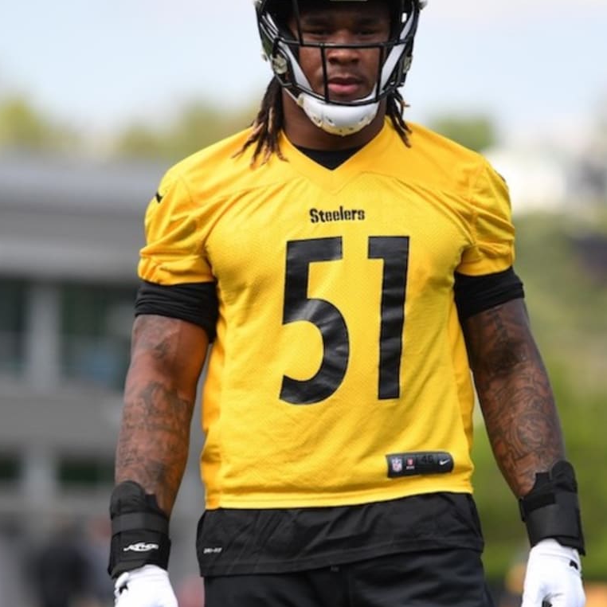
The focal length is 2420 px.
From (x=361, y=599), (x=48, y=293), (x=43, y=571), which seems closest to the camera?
(x=361, y=599)

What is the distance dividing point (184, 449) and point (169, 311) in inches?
12.5

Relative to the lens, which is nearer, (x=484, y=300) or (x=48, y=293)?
(x=484, y=300)

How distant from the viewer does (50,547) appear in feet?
77.0

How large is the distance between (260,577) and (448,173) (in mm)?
1007

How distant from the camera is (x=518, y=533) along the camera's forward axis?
221 ft

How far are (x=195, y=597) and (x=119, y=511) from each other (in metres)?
37.3

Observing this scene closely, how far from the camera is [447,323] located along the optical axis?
539 centimetres

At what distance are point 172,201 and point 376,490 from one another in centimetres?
79

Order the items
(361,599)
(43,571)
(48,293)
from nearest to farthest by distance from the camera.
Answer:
(361,599) → (43,571) → (48,293)

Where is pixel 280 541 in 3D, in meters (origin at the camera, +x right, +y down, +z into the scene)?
(-0.05, 0.51, 5.19)

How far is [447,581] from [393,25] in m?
1.23

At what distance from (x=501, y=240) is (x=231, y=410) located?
74 centimetres

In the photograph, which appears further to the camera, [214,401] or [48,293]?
[48,293]

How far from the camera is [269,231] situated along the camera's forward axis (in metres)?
5.29

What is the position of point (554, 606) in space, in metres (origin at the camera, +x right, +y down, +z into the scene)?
(0.55, 0.66, 5.30)

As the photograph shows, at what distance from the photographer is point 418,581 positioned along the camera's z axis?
519 centimetres

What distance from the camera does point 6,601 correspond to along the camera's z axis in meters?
49.6

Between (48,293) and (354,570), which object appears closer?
(354,570)

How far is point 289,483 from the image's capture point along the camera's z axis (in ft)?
17.1

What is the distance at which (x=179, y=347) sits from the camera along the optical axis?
5.44 metres

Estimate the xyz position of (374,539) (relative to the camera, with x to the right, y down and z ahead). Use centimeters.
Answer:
(15, 51, 519)

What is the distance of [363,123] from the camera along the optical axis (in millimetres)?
5299
